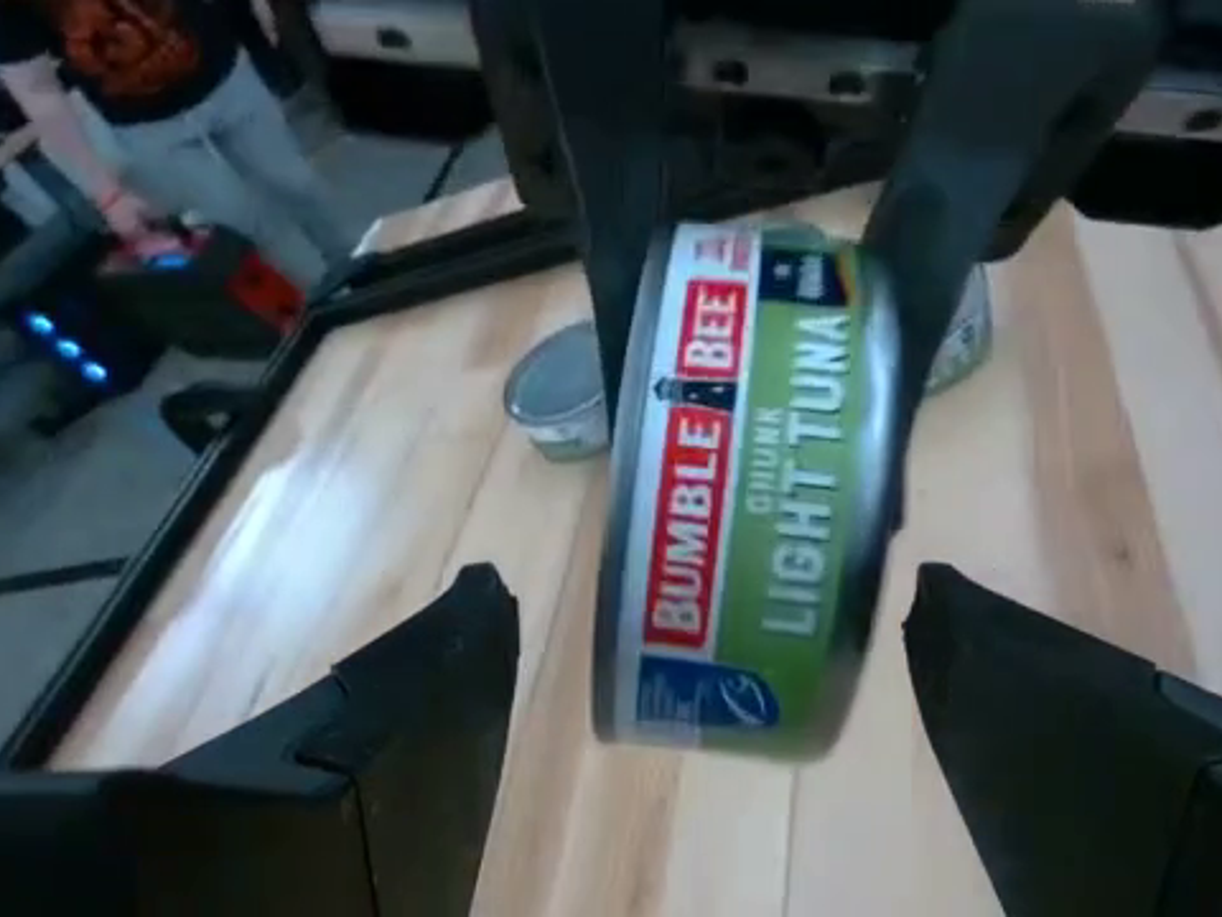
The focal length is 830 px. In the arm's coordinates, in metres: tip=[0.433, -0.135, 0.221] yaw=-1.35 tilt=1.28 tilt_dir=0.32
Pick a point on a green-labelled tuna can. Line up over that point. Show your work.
Green-labelled tuna can: at (752, 497)
Spot straight below the gripper: (709, 609)
Offset right in the picture ≈ 0.010 m
Offset up in the picture ≈ 0.006 m
Picture right, in the arm's axes = (cos(yaw), sin(yaw)) = (cos(-1.35), sin(-1.35)) = (0.219, -0.976)
Picture up, in the arm's axes = (-sin(yaw), cos(yaw)) = (0.976, 0.219)
Move = offset right * picture right + offset up * picture up = 0.010 * (0.219, -0.976) + 0.006 * (0.976, 0.219) = (0.008, -0.008) m
New position = tip + move = (0.433, -0.135) + (0.008, -0.008) = (0.441, -0.143) m
Distance to move = sqrt(0.008^2 + (-0.008)^2) = 0.011 m
Lined up before moving (within 0.02 m)? 0.011 < 0.02, so yes
